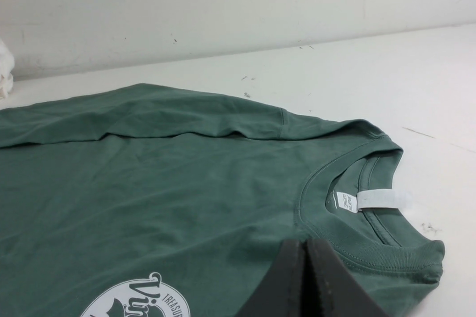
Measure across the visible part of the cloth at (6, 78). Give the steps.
Real size ~ 8.6 cm
Edges: (6, 46), (6, 97)
Size in pixels = 97 - 46 = 51 px
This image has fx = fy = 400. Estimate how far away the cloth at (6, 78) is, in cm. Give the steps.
Distance = focal length * real size / size in pixels = 400 * 8.6 / 51 = 67.5 cm
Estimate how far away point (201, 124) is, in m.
0.50
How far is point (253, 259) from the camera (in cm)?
32.0
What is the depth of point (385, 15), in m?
0.72
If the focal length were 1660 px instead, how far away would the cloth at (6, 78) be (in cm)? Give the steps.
Distance = focal length * real size / size in pixels = 1660 * 8.6 / 51 = 279.9 cm
